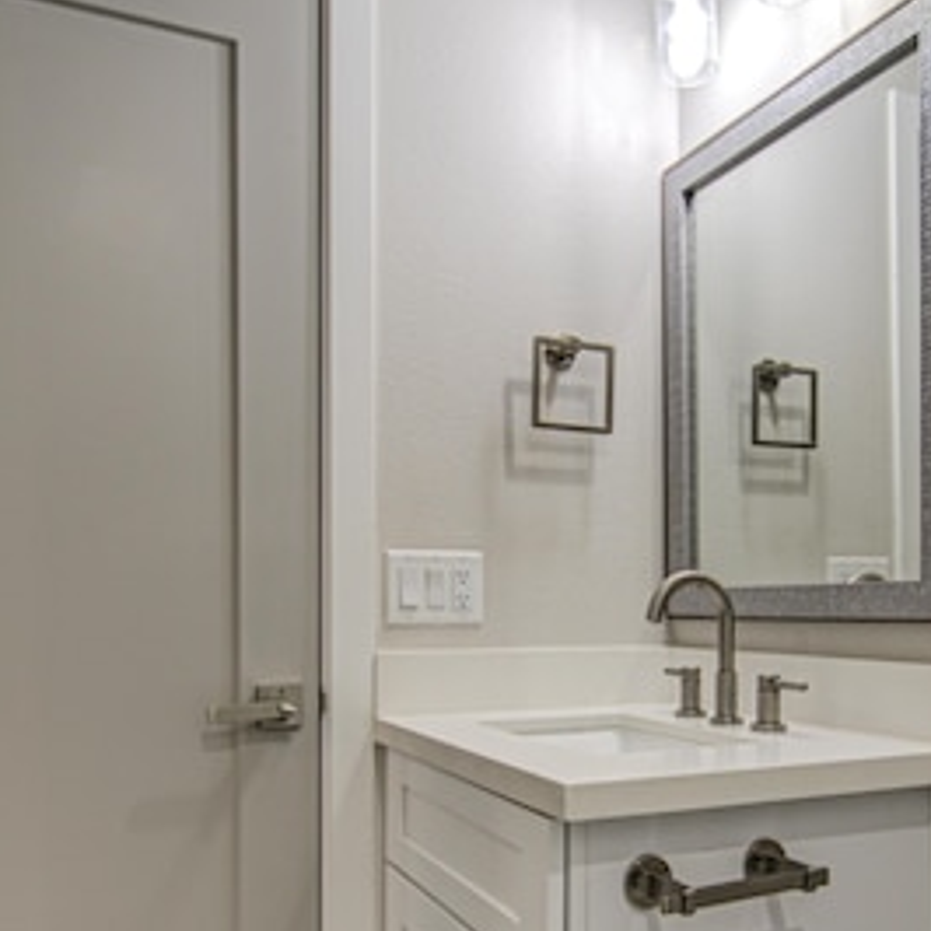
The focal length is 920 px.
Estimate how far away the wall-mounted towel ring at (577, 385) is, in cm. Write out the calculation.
Endpoints: (572, 334), (572, 434)
Actual span ~ 17.7 cm
Span in pixels = 434 - 334 = 100 px
Depth = focal length * actual span / span in pixels = 920 * 17.7 / 100 = 162.8 cm
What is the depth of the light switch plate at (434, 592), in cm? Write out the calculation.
Endpoints: (386, 587), (484, 587)
Actual span ~ 16.2 cm
Span in pixels = 484 - 386 = 98 px
Depth = focal length * actual span / span in pixels = 920 * 16.2 / 98 = 152.1 cm
